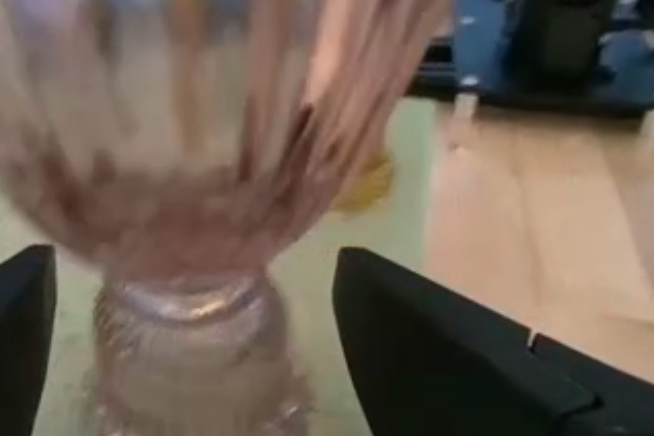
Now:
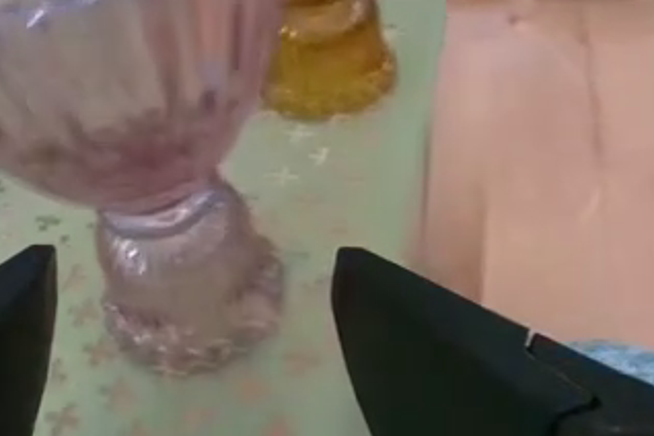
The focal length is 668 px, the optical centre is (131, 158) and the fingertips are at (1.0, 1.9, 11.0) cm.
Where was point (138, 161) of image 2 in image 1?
[178, 224]
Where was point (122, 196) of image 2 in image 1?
[143, 263]
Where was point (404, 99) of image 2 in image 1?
[398, 203]
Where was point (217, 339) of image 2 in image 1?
out of view
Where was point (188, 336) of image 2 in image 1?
out of view
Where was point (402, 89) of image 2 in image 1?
[396, 193]
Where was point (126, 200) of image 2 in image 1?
[146, 270]
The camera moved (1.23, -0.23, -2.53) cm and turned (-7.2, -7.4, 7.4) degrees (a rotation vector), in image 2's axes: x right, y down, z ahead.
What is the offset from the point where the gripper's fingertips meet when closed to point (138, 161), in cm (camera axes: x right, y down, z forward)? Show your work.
Same point in image 1: (178, 224)
Lens distortion: small
Corrected for the turn = (178, 224) rotated by (7.2, 7.4, -7.4) degrees = (268, 128)
Shift in x = 268 - 138 = 130 px
Pixels from centre = 268 - 131 = 137 px
Depth = (focal length * move right - pixels from centre * move ahead) / shift = (668 * 1.23 - 137 * (-2.53)) / 130 = (821.64 - (-346.61)) / 130 = 1168.25 / 130 = 9.0 cm
Right of the camera = (x - centre x) * depth / focal length = (138 - 131) * 9.0 / 668 = 0.1 cm
Down from the camera = (y - centre y) * depth / focal length = (161 - 158) * 9.0 / 668 = 0.0 cm
Offset = (right, down, depth) - fingertips = (0.1, 0.0, 9.0) - (1.0, 1.9, 11.0) = (-0.9, -1.9, -2.0) cm
If I closed now, would that point be between the fingertips? no
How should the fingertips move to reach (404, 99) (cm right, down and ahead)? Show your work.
Same point in image 1: (398, 203)
Lens distortion: small
Corrected for the turn = (398, 203) rotated by (7.2, 7.4, -7.4) degrees = (503, 76)
Shift in x = 503 - 404 = 99 px
Pixels from centre = 503 - 131 = 372 px
Depth = (focal length * move right - pixels from centre * move ahead) / shift = (668 * 1.23 - 372 * (-2.53)) / 99 = (821.64 - (-941.16)) / 99 = 1762.8 / 99 = 17.8 cm
Right of the camera = (x - centre x) * depth / focal length = (404 - 131) * 17.8 / 668 = 7.3 cm
Down from the camera = (y - centre y) * depth / focal length = (99 - 158) * 17.8 / 668 = -1.6 cm
Offset = (right, down, depth) - fingertips = (7.3, -1.6, 17.8) - (1.0, 1.9, 11.0) = (6.3, -3.5, 6.8) cm
If I closed now, would that point be between the fingertips? no
